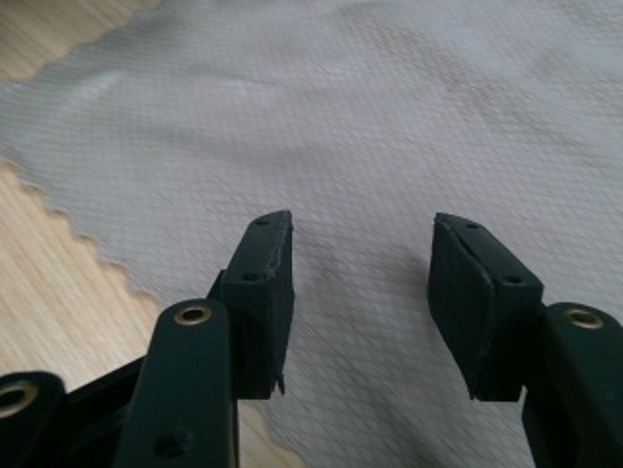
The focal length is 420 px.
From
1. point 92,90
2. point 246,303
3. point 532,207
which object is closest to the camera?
point 246,303

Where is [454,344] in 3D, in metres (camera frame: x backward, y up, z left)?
(-0.081, -0.021, -0.028)

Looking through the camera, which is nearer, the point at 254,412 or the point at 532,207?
the point at 254,412

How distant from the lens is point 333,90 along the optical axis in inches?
5.90

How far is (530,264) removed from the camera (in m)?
0.115

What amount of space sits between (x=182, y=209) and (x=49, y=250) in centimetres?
3.9

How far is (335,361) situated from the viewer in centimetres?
10.6

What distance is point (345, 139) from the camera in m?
0.139

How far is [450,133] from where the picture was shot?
0.138m

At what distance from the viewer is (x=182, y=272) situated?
12.1 centimetres

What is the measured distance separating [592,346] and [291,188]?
91mm

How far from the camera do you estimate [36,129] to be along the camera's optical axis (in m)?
0.149

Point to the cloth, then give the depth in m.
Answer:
(403, 117), 0.142 m

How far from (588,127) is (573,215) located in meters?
0.036

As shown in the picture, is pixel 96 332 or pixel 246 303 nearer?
pixel 246 303

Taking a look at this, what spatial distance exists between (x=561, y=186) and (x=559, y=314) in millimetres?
76

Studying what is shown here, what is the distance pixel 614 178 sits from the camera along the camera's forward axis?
0.414 ft

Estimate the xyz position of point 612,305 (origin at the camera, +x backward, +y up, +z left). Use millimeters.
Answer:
(-108, -19, -80)
